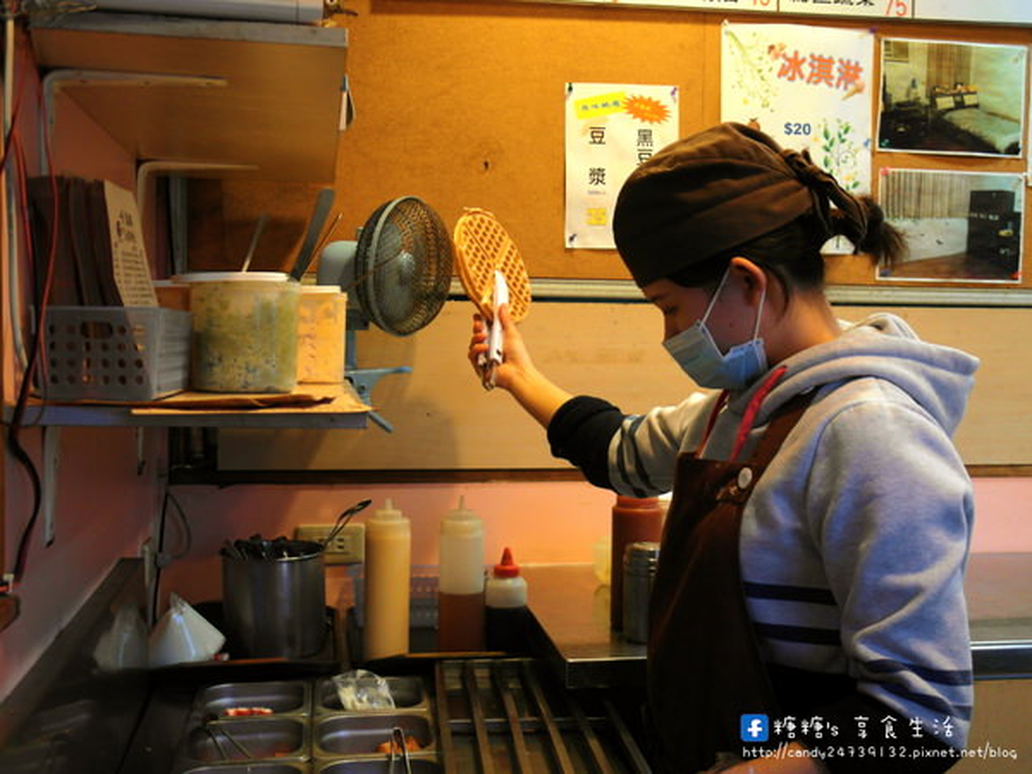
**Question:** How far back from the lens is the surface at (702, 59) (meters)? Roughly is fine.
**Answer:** 2.58 m

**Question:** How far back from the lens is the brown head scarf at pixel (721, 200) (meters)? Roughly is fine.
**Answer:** 1.71 m

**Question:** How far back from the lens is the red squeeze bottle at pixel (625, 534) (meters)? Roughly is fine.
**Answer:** 2.24 m

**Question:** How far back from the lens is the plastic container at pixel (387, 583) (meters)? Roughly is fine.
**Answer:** 2.25 m

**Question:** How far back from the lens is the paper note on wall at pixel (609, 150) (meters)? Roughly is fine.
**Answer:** 2.55 m

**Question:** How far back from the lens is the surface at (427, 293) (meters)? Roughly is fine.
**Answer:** 2.19 m

